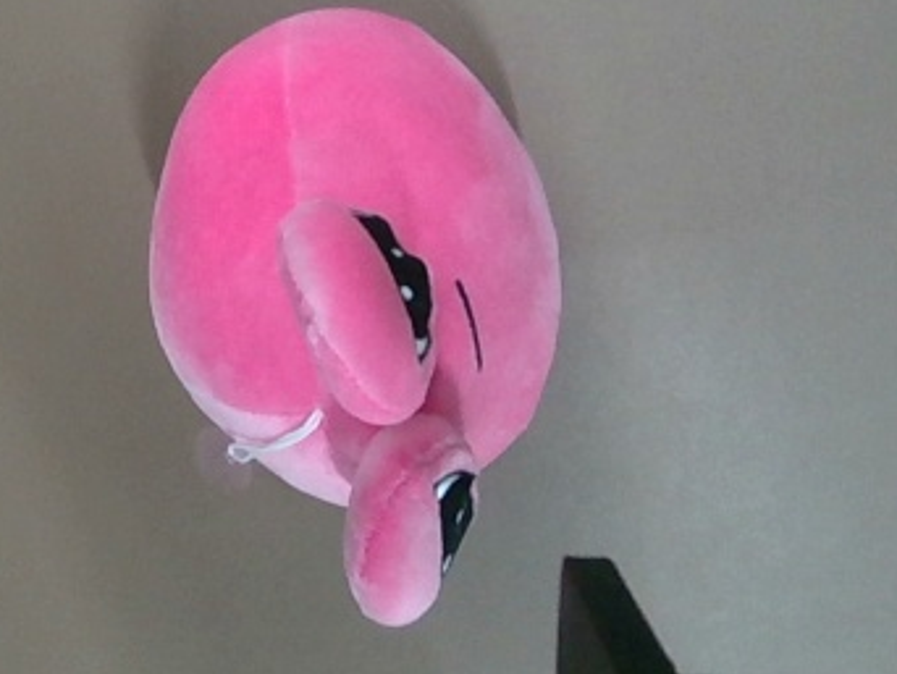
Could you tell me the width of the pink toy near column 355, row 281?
14.4 cm.

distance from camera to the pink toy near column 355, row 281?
26.4 cm.

